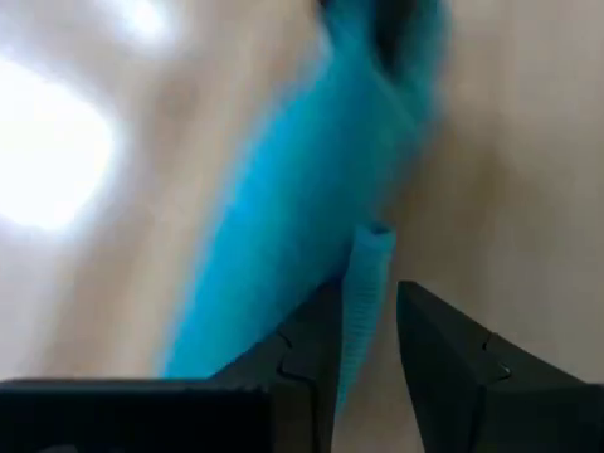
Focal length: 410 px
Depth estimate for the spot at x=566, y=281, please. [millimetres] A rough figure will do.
133 millimetres.
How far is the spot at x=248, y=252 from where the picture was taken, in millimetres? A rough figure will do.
104 millimetres.
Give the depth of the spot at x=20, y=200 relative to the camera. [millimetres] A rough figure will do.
230 millimetres.
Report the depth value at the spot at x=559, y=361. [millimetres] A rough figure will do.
126 millimetres.
